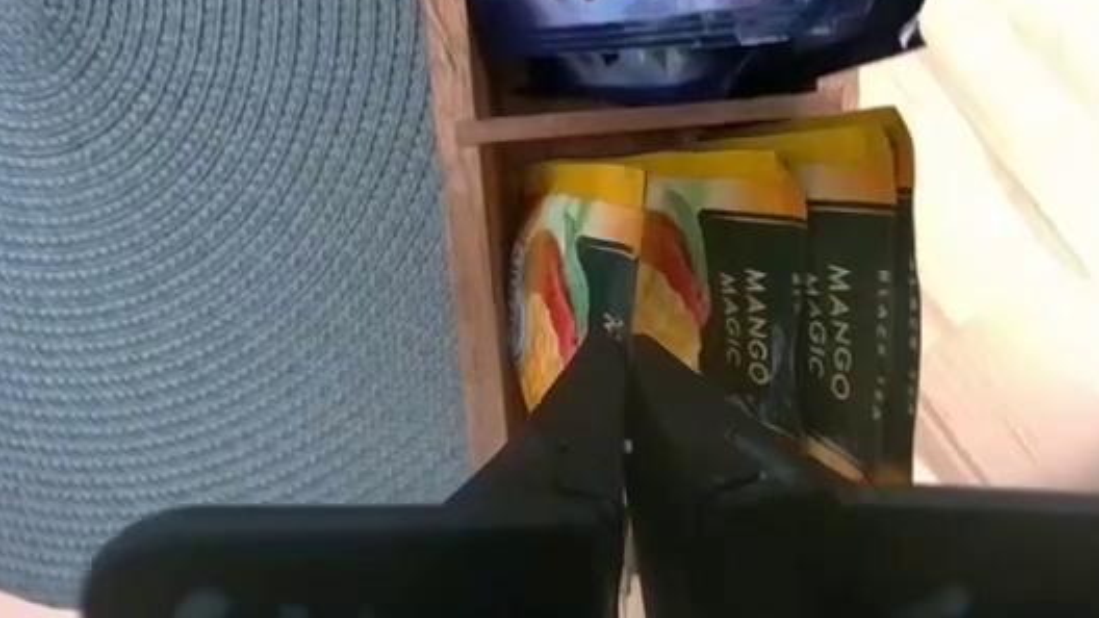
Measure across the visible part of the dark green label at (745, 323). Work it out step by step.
True span: about 1.6 cm
Opposite edges: (706, 323), (796, 323)
Apparent span = 796 - 706 = 90 px
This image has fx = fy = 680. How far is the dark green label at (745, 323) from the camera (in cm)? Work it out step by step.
Depth = focal length * true span / apparent span = 680 * 1.6 / 90 = 12.1 cm
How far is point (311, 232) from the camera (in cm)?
18.2
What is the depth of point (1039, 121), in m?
0.160
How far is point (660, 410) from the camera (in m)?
0.078
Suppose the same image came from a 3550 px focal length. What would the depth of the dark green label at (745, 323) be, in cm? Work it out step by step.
Depth = focal length * true span / apparent span = 3550 * 1.6 / 90 = 63.1 cm
